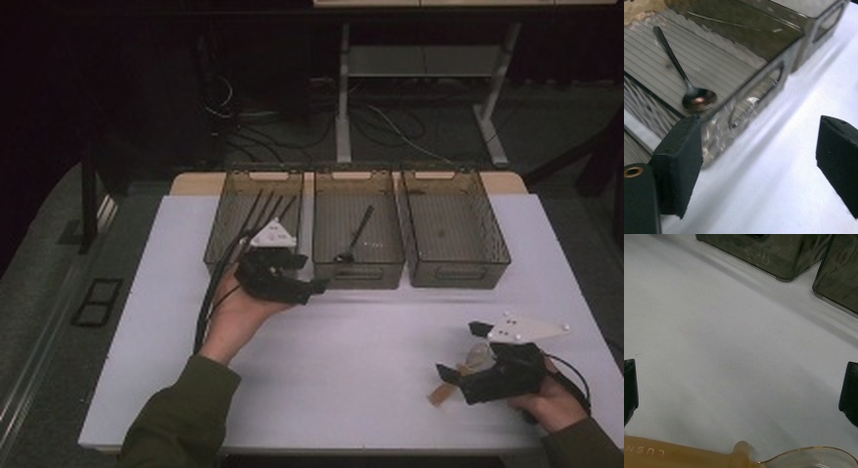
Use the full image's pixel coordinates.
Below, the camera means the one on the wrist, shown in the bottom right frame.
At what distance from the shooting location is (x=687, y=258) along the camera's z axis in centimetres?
24.1

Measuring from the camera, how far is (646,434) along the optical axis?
0.388ft

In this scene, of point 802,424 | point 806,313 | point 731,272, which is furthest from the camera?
point 731,272

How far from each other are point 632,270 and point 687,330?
120 millimetres

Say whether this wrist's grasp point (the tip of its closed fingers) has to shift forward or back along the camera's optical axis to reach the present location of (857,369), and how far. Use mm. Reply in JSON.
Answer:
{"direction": "back", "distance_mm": 29}

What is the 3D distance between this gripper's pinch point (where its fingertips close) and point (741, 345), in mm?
51

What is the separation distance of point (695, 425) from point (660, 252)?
221 millimetres

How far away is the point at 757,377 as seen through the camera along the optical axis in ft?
0.477

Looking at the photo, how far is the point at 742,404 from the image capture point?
0.133 metres

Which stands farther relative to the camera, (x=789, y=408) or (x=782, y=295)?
(x=782, y=295)

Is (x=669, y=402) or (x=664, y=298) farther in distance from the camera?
(x=664, y=298)

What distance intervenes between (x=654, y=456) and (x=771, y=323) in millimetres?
128

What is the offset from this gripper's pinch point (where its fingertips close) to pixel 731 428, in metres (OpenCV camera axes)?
(-0.001, 0.039, 0.011)

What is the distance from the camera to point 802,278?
22.0 centimetres

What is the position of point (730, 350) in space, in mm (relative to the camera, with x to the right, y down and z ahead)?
(-8, 0, 159)

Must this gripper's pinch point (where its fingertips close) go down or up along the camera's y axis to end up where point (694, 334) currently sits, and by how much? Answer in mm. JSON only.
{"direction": "up", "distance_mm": 20}

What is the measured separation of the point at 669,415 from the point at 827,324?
13.9 cm

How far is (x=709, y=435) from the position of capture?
12.0 centimetres

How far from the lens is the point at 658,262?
236 mm

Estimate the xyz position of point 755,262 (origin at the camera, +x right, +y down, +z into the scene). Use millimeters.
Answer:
(14, -93, 226)

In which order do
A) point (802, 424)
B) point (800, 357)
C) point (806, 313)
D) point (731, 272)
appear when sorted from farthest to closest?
point (731, 272) → point (806, 313) → point (800, 357) → point (802, 424)

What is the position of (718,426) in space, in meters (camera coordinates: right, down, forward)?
(-0.014, 0.044, 0.123)

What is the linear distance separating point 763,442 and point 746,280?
6.11 inches

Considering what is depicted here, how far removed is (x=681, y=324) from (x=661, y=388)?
6.1 cm

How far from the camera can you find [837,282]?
0.607 ft

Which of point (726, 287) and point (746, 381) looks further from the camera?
point (726, 287)

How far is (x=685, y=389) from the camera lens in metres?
0.138
